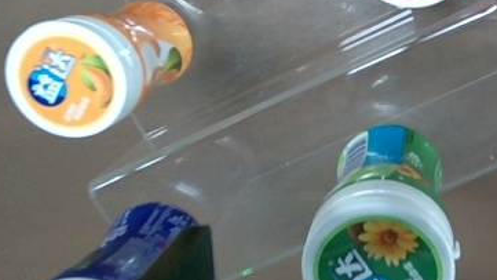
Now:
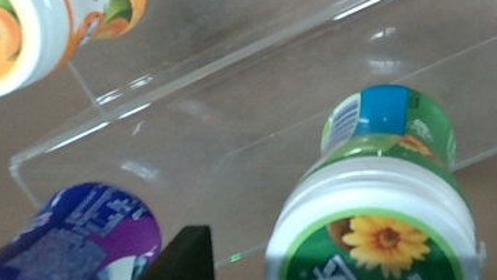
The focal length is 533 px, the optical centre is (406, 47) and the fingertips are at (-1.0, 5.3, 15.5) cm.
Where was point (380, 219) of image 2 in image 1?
[384, 223]
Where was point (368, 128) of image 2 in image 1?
[374, 160]
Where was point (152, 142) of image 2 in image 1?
[200, 169]
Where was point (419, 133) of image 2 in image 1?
[412, 162]
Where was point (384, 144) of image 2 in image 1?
[386, 171]
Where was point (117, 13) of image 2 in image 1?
[172, 65]
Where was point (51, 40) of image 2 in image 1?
[132, 91]
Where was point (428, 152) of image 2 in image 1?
[419, 177]
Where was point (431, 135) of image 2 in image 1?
[422, 164]
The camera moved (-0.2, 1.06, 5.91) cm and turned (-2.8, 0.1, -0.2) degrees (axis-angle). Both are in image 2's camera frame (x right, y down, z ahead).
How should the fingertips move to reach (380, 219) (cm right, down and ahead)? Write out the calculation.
Match in image 1: (384, 223)
Lens distortion: small
Without the rotation = (384, 223) rotated by (2.8, -0.1, 0.2) degrees = (383, 194)
Shift in y = 194 − 219 = -25 px
Pixels from centre = 194 − 47 = 147 px
Depth = (focal length × move down − pixels from centre × move ahead) / shift = (533 × 1.06 − 147 × 5.91) / (-25) = (564.98 − 868.77) / (-25) = -303.79 / (-25) = 12.2 cm
Right of the camera = (x − centre x) × depth / focal length = (380 − 406) × 12.2 / 533 = -0.6 cm
Down from the camera = (y − centre y) × depth / focal length = (219 − 47) × 12.2 / 533 = 3.9 cm
Offset = (right, down, depth) − fingertips = (-0.6, 3.9, 12.2) − (-1.0, 5.3, 15.5) = (0.4, -1.4, -3.3) cm
Between the fingers? maybe
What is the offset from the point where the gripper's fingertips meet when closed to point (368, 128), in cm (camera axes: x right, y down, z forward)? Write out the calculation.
Match in image 1: (374, 160)
Lens distortion: small
Without the rotation = (374, 160) rotated by (2.8, -0.1, 0.2) degrees = (373, 133)
Shift in x = 373 − 368 = 5 px, too small to triangulate
Estimated depth ≈ 16.4 cm
Right of the camera = (x − centre x) × depth / focal length = (368 − 406) × 16.4 / 533 = -1.2 cm
Down from the camera = (y − centre y) × depth / focal length = (128 − 47) × 16.4 / 533 = 2.5 cm
Offset = (right, down, depth) − fingertips = (-1.2, 2.5, 16.4) − (-1.0, 5.3, 15.5) = (-0.2, -2.8, 0.9) cm
Between the fingers? no
